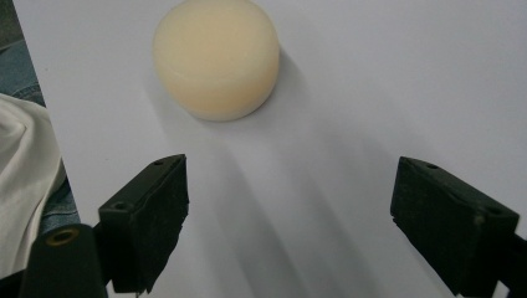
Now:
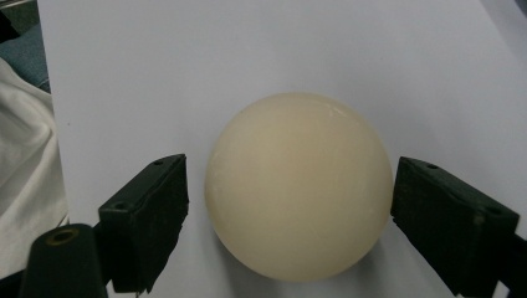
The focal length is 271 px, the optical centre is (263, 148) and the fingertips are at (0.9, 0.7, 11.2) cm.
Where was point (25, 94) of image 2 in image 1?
[1, 101]
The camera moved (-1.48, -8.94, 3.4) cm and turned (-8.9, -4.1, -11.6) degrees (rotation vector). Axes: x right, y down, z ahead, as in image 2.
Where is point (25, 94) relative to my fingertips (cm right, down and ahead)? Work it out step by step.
In image 1: (1, 101)
Lens distortion: small
Without the rotation = (1, 101) rotated by (8.9, 4.1, 11.6) degrees = (42, 10)
Shift in y = 10 - 94 = -84 px
Pixels from centre = 10 - 148 = -138 px
Depth = (focal length × move down - pixels from centre × move ahead) / shift = (271 × (-8.94) - (-138) × 3.4) / (-84) = (-2422.74 - (-469.2)) / (-84) = -1953.54 / (-84) = 23.3 cm
Right of the camera = (x - centre x) × depth / focal length = (25 - 263) × 23.3 / 271 = -20.5 cm
Down from the camera = (y - centre y) × depth / focal length = (94 - 148) × 23.3 / 271 = -4.6 cm
From the fingertips = (right, down, depth) - fingertips = (-20.5, -4.6, 23.3) - (0.9, 0.7, 11.2) = (-21.4, -5.3, 12.1) cm
Would the fingertips close on that exact spot? no
